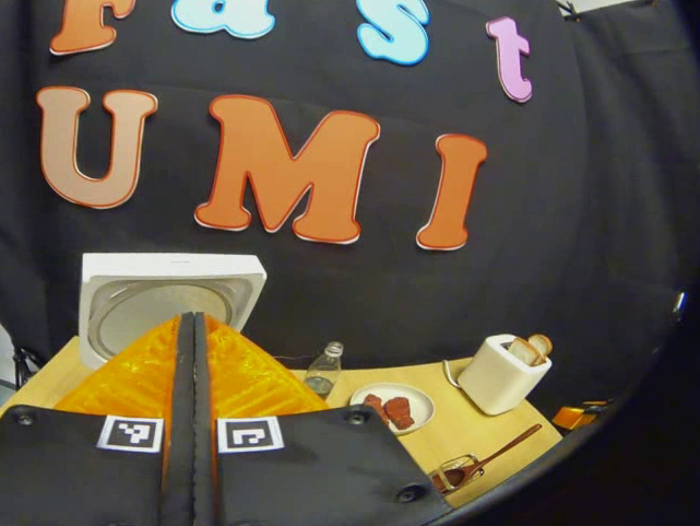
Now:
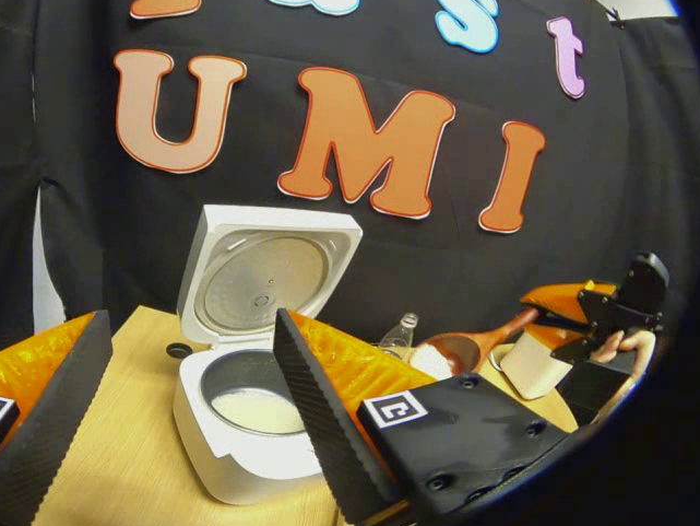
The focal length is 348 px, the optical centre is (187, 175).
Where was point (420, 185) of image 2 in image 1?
[346, 209]
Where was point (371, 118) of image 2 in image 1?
[287, 144]
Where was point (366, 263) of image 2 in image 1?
[293, 291]
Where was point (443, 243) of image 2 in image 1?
[378, 266]
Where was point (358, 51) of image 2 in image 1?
[274, 75]
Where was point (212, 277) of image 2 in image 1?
[98, 325]
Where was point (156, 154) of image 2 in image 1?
[78, 190]
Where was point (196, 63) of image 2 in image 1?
[110, 99]
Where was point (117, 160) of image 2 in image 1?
[46, 195]
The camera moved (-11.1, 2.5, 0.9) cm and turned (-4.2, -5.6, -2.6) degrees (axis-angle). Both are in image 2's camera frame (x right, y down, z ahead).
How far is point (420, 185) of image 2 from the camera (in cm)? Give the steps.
In image 1: (346, 209)
Lens distortion: too large to triangulate
Depth by eye ~ 65.0 cm
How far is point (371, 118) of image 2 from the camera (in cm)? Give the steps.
In image 1: (287, 144)
Lens distortion: too large to triangulate
Depth by eye ~ 66.2 cm
